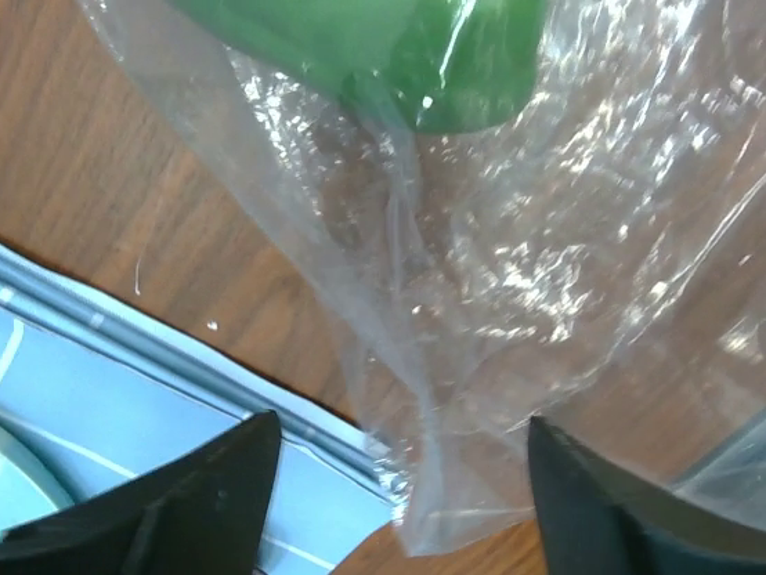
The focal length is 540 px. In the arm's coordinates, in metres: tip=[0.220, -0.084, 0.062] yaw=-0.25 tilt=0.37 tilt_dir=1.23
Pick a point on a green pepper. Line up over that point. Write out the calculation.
Green pepper: at (448, 62)
Where the gripper would land: (402, 340)
Error right in the picture ≈ 0.014 m
Error up in the picture ≈ 0.089 m
Picture right, in the arm's axes = (cos(yaw), sin(yaw)) = (cos(-0.25), sin(-0.25)) = (0.969, -0.247)
Picture up, in the arm's axes = (-sin(yaw), cos(yaw)) = (0.247, 0.969)
Move = error right * picture right + error up * picture up = 0.014 * (0.969, -0.247) + 0.089 * (0.247, 0.969) = (0.036, 0.083) m
Target = tip + move = (0.220, -0.084) + (0.036, 0.083) = (0.256, -0.001) m
Distance to move = sqrt(0.036^2 + 0.083^2) = 0.090 m
Lined up before moving (within 0.02 m)? 0.090 >= 0.02, so no
